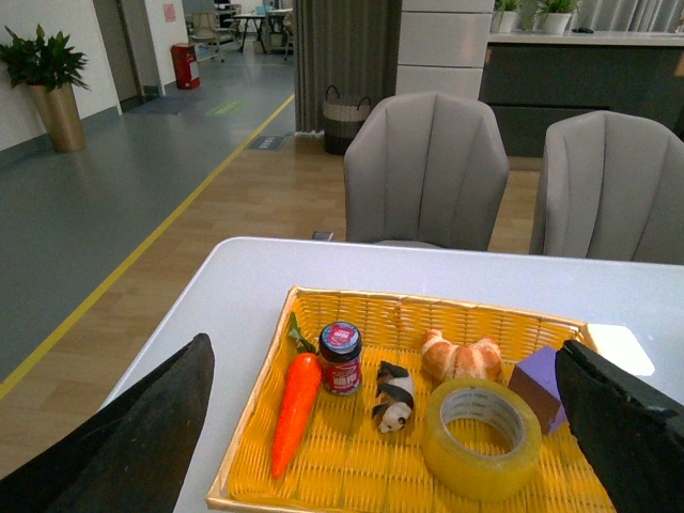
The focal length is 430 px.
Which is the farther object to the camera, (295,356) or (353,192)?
(353,192)

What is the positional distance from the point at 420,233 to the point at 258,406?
2.590ft

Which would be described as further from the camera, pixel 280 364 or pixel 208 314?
pixel 208 314

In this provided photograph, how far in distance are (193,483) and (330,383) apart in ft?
0.555

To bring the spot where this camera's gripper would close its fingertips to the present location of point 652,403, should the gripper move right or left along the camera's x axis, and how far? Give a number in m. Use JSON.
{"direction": "right", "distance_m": 0.046}

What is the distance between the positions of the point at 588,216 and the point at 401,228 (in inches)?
17.28

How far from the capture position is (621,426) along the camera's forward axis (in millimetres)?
78

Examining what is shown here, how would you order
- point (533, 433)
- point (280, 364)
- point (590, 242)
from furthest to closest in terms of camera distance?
point (590, 242) > point (280, 364) > point (533, 433)

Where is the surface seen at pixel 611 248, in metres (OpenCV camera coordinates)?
(0.646, -0.032, 1.010)

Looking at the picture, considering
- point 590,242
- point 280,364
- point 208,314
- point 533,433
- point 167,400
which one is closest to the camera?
point 167,400

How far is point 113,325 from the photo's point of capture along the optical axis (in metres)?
1.725

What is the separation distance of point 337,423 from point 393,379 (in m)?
0.079

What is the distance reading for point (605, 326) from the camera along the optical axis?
0.616m

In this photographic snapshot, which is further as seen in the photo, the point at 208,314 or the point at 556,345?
the point at 208,314

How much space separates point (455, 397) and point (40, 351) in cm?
167.3

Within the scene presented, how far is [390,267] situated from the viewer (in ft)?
2.553

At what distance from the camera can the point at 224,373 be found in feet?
1.784

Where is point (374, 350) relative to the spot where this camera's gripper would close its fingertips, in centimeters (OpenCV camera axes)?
(3.5, 9.4, 46.1)

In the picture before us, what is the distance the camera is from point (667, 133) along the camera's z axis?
95.2 cm

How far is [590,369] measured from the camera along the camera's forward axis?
86mm

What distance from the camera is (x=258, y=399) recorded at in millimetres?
421

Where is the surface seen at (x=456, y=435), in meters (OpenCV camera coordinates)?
(0.124, 0.186, 0.456)

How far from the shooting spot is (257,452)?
40.3 centimetres

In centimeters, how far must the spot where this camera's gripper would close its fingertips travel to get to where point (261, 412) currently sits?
35.4

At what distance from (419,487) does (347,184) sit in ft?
2.526

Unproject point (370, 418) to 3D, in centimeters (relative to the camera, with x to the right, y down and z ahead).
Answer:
(3.2, 17.3, 47.2)

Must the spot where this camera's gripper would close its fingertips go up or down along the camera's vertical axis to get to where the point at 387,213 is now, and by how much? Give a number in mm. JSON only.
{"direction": "up", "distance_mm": 148}
